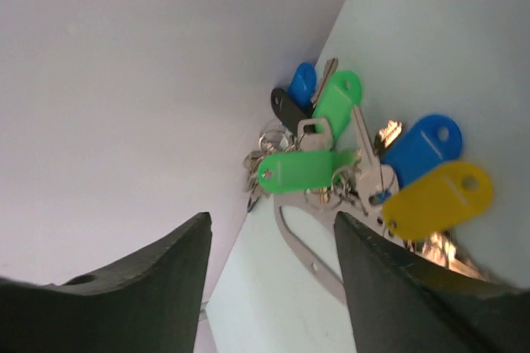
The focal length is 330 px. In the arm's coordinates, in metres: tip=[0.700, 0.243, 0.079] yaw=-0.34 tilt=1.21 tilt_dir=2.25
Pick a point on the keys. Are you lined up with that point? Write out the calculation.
Keys: at (303, 170)
Where the gripper would land, going straight down: (363, 200)
Gap right in the image ≈ -0.026 m
Gap up in the image ≈ 0.012 m
Image right, in the arm's axes = (cos(yaw), sin(yaw)) = (cos(-0.34), sin(-0.34)) = (0.943, -0.333)
Image up, in the arm's axes = (-sin(yaw), cos(yaw)) = (0.333, 0.943)
Move = gap right * image right + gap up * image up = -0.026 * (0.943, -0.333) + 0.012 * (0.333, 0.943) = (-0.021, 0.020) m
New position = tip + move = (0.700, 0.243) + (-0.021, 0.020) = (0.679, 0.263) m
Length of the move = sqrt((-0.021)^2 + 0.020^2) = 0.029 m
Lined up (within 0.02 m)? 0.029 >= 0.02, so no
